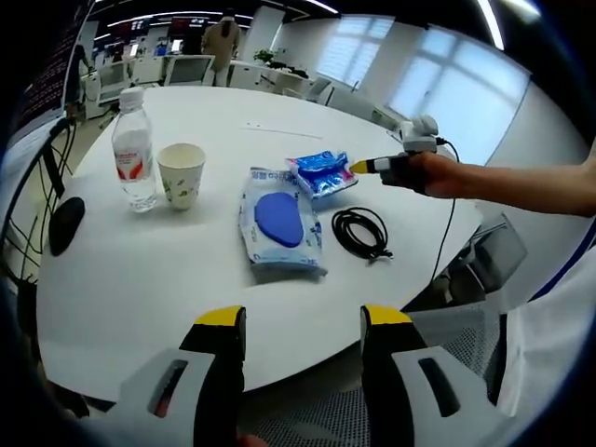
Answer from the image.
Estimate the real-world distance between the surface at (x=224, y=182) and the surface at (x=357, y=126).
They're about 39.5in apart.
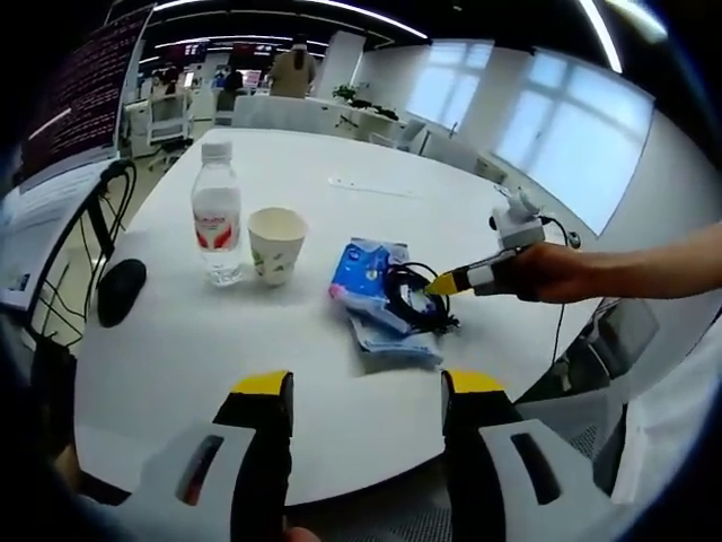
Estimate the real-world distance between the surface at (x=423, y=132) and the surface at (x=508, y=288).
They're about 125.5in apart.
